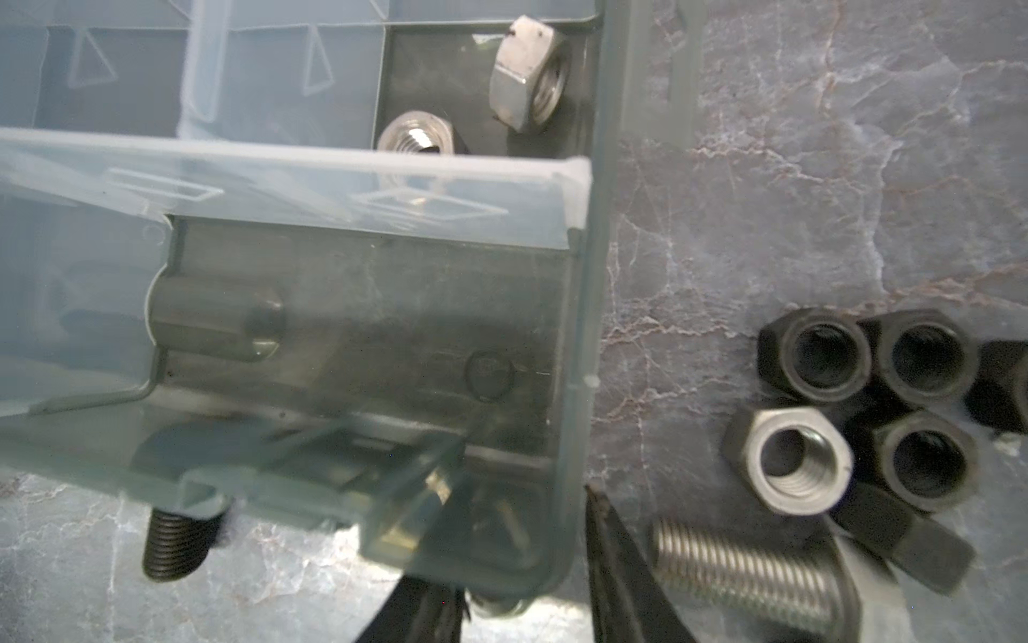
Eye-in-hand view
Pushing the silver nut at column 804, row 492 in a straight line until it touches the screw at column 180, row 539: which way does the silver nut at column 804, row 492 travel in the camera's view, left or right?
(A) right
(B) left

B

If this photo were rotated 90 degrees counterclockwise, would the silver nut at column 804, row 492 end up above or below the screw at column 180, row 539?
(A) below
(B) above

B

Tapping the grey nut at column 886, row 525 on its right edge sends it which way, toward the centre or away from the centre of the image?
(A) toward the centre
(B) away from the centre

A

